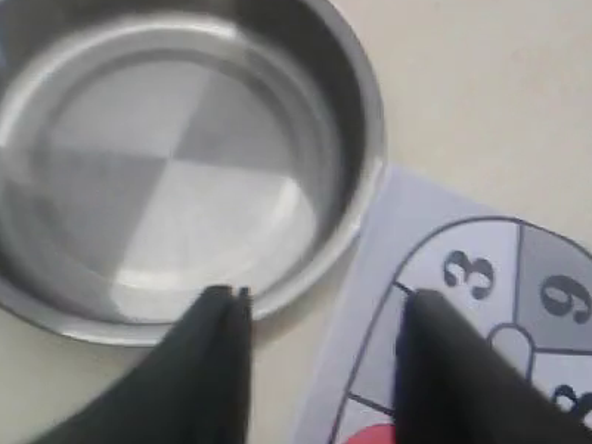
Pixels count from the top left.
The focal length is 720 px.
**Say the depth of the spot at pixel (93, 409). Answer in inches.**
3.1 in

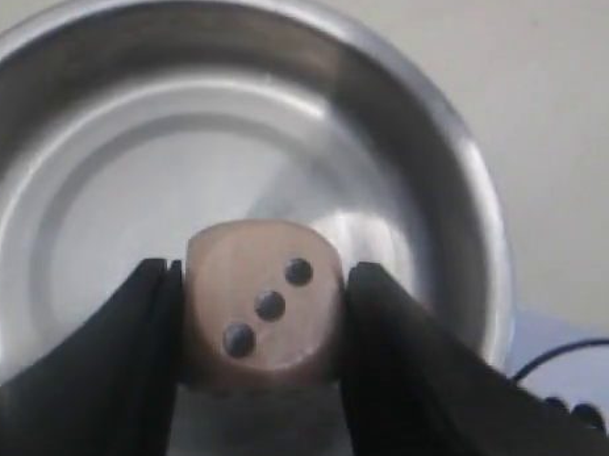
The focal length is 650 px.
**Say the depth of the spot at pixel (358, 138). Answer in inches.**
8.9 in

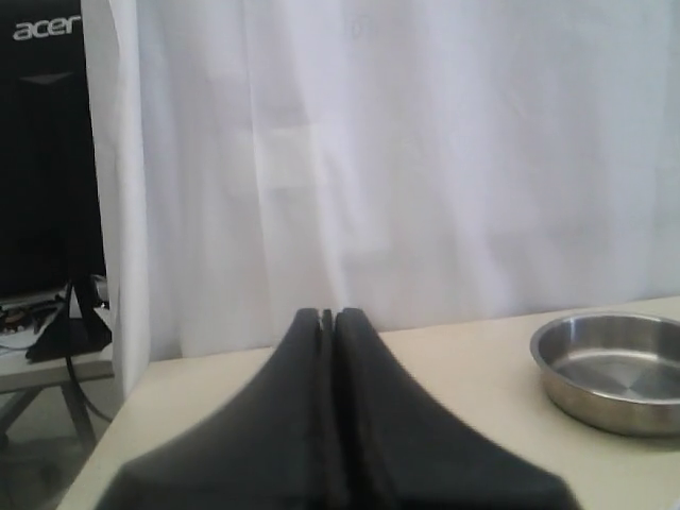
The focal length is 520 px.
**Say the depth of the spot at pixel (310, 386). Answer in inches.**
3.2 in

